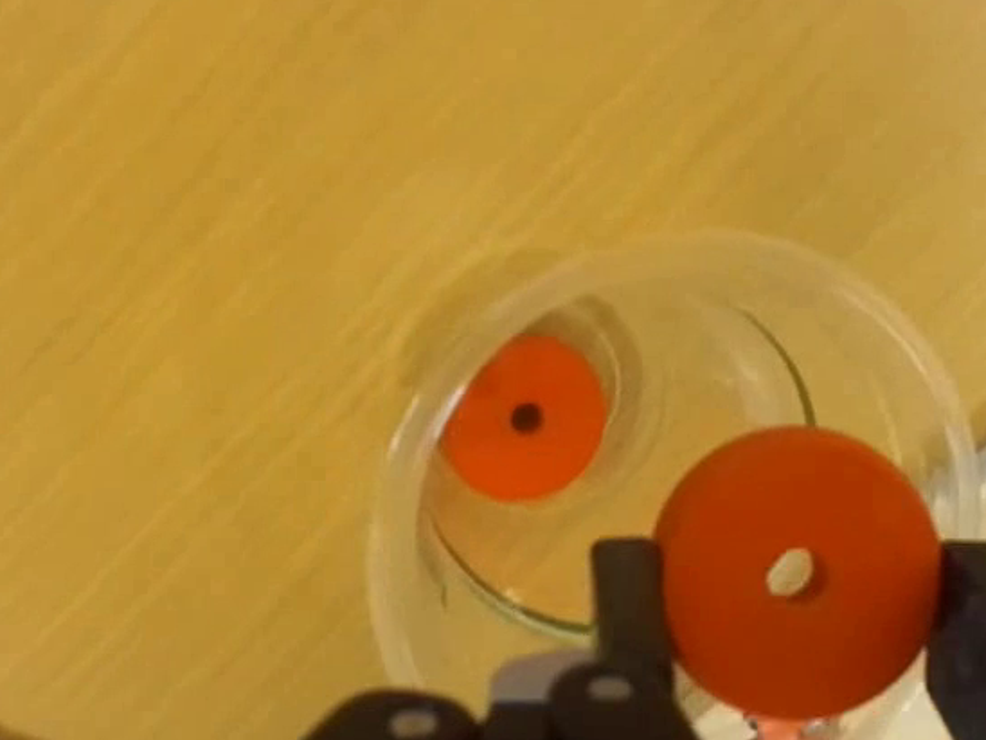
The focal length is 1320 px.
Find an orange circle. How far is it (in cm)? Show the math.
Position in the image: (799, 650)
Edges: (784, 427), (818, 716)
Apparent span = √((818 − 784)² + (716 − 427)²) = 291 px
True span ≈ 3.7 cm
Depth = focal length × true span ÷ apparent span = 1320 × 3.7 ÷ 291 = 16.8 cm
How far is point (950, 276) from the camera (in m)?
0.315
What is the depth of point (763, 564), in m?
0.165
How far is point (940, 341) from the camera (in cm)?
31.8
